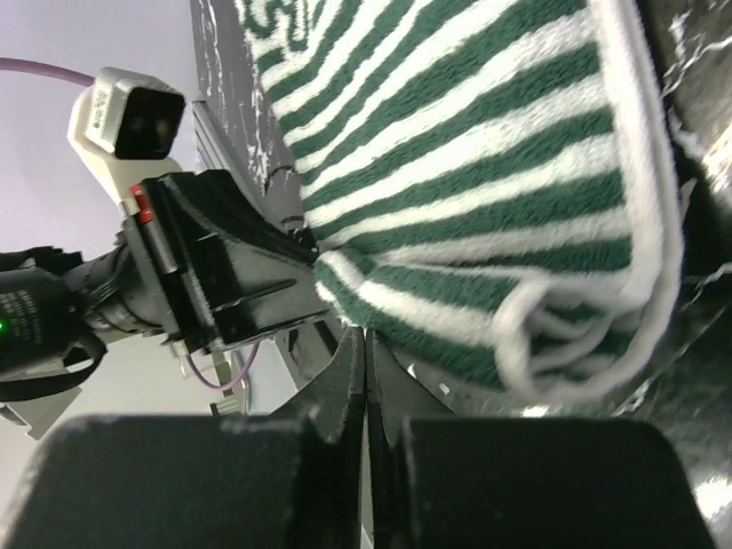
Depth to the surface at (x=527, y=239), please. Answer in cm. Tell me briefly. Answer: The z-distance from the camera to the surface at (x=527, y=239) is 12.7 centimeters.
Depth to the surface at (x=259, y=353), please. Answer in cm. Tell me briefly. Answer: The z-distance from the camera to the surface at (x=259, y=353) is 62.3 centimeters.
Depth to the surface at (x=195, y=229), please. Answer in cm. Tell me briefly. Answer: The z-distance from the camera to the surface at (x=195, y=229) is 24.2 centimeters.
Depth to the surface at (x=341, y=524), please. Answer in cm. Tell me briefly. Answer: The z-distance from the camera to the surface at (x=341, y=524) is 6.4 centimeters.
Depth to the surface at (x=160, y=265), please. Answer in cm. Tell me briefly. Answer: The z-distance from the camera to the surface at (x=160, y=265) is 24.0 centimeters.
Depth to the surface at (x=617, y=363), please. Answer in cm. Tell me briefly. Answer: The z-distance from the camera to the surface at (x=617, y=363) is 10.9 centimeters.
